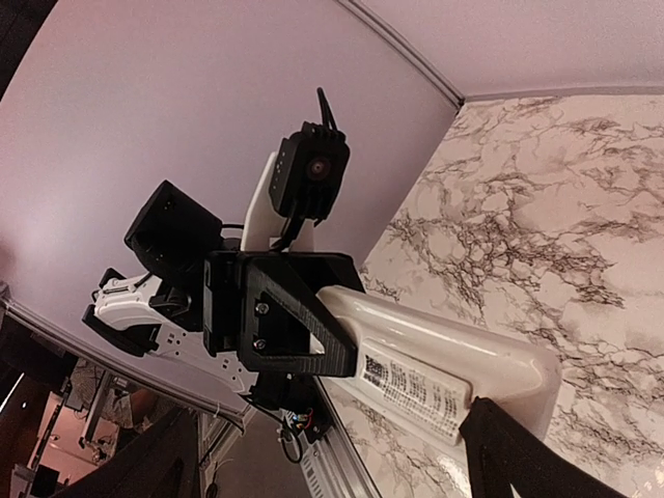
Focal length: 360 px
[request] Pixel (597, 131) and the remote at (446, 363): which one is nearer to the camera?
[reply] remote at (446, 363)
[request] From the camera, how far is pixel (210, 190)? (Unit: cm) Roughly is fine. Leave out the unit.
[reply] 73
[request] Which has the larger distance to the camera, pixel (198, 245) or pixel (369, 198)?
[reply] pixel (369, 198)
[request] Camera distance of pixel (573, 55)? (Unit: cm) Roughly is fine. Leave out the unit.
[reply] 44
[request] Estimate depth: pixel (284, 385). (Unit: cm) Roughly is fine. Leave out the unit.
[reply] 64
[request] how far is pixel (597, 131) from the remote at (446, 363) in real life
(Unit: cm) Roughly is fine. Leave out the unit.
[reply] 52
